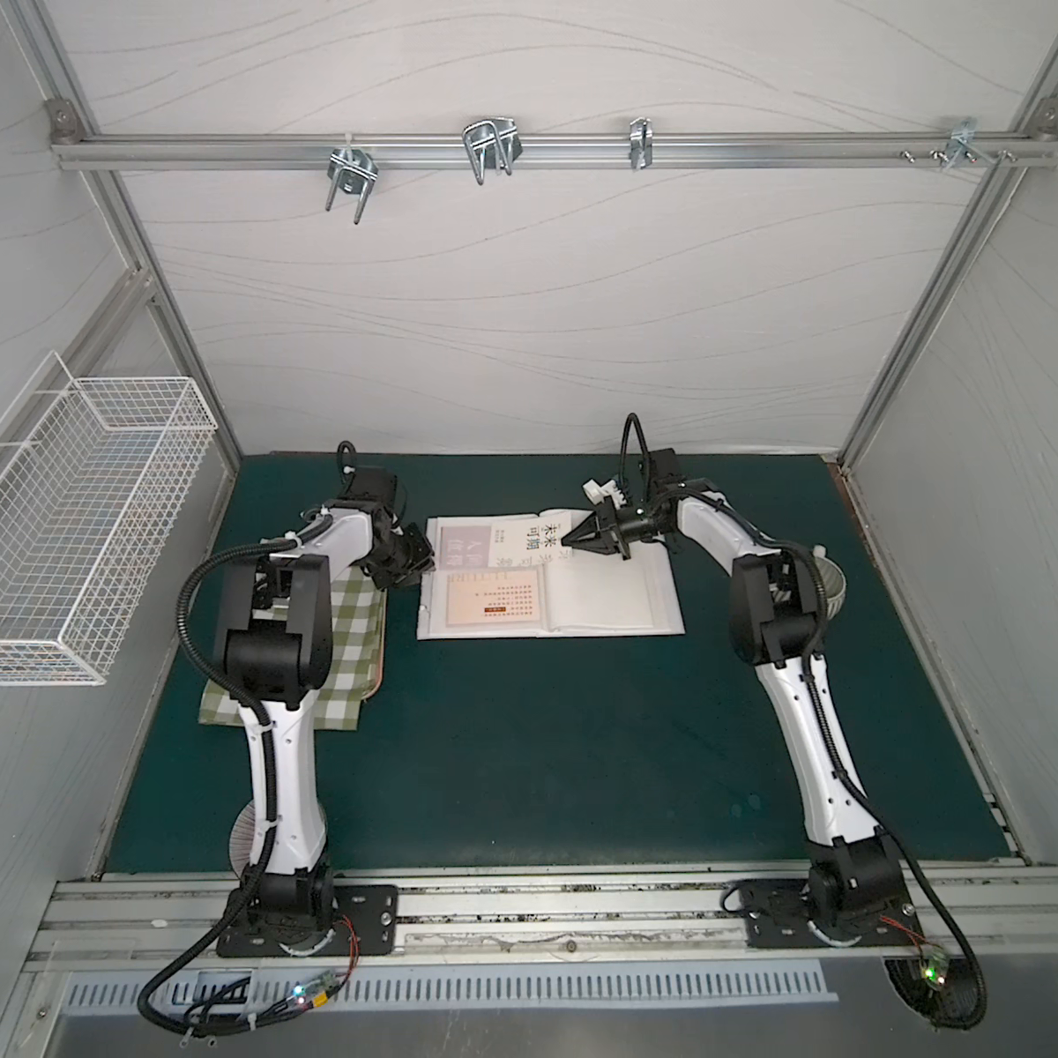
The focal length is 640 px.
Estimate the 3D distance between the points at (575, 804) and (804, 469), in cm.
76.3
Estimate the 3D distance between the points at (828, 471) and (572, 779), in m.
0.78
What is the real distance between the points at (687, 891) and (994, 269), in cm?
93.4
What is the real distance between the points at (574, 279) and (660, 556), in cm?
46.7
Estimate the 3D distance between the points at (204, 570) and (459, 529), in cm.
59.3
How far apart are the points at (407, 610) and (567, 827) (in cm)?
39.1
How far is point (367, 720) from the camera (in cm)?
91.1
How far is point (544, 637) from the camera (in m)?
1.00
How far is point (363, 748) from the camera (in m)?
0.90
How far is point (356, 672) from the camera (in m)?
0.95
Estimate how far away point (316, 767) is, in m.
0.67
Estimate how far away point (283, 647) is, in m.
0.58
